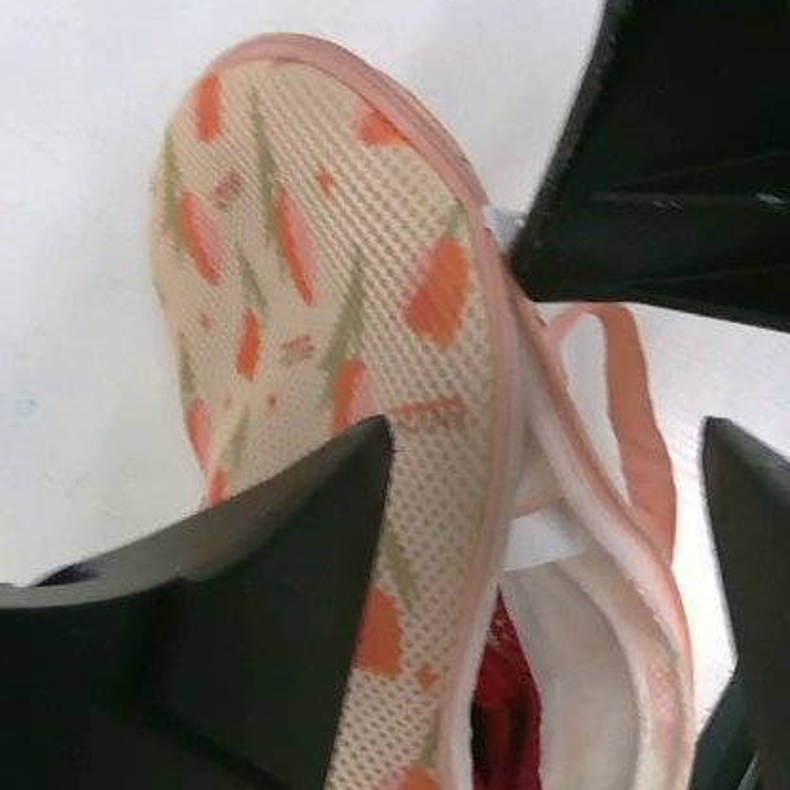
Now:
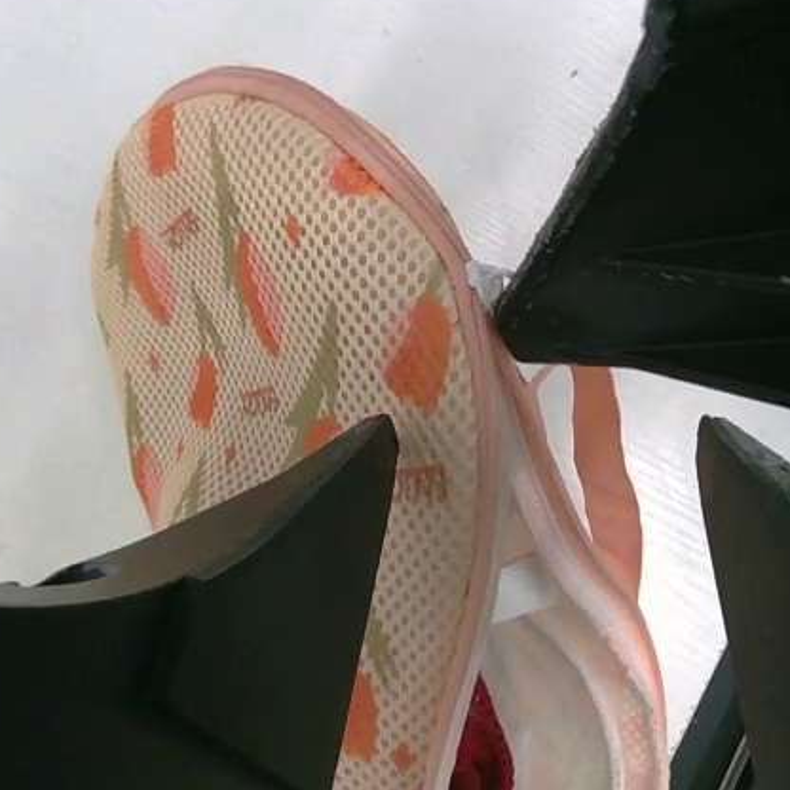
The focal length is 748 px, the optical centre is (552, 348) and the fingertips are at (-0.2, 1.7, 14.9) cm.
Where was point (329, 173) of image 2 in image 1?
[358, 127]
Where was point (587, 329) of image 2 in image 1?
[592, 265]
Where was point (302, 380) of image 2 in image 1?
[334, 326]
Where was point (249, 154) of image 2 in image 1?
[286, 113]
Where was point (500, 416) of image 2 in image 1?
[515, 350]
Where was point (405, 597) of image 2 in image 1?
[425, 523]
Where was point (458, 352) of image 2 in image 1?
[474, 289]
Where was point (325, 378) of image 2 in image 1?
[353, 322]
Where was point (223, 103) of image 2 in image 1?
[262, 68]
